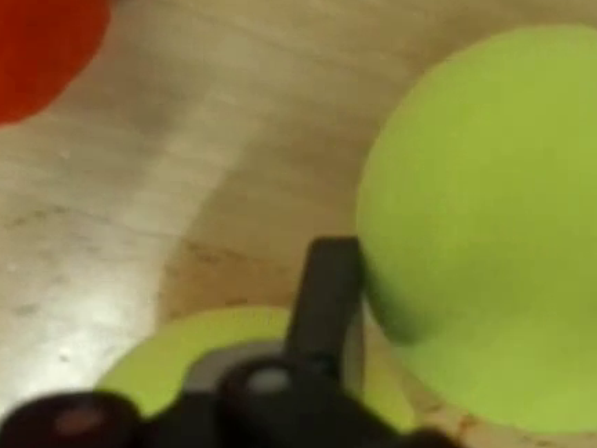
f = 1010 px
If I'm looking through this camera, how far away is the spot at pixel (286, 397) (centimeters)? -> 11.0 cm.
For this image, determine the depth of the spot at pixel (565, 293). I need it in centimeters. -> 13.4 cm.
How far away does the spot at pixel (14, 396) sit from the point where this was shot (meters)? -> 0.201 m.
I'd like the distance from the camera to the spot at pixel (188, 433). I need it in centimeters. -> 11.2 cm.
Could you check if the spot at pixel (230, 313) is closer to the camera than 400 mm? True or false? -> True.
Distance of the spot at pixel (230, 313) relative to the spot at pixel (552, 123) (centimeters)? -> 6.3 cm.
